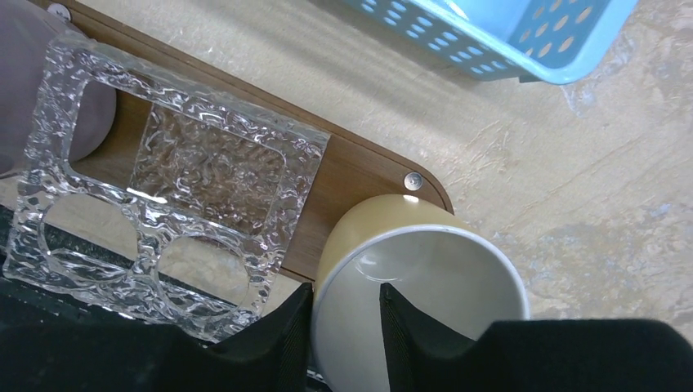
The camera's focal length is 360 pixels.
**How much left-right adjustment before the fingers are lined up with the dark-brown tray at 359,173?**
Right: 7 millimeters.

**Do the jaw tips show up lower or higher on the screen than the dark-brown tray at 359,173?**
Lower.

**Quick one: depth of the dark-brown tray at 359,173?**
About 217 millimeters.

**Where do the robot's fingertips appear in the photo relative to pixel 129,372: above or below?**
Above.

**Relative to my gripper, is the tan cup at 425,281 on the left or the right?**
Right.

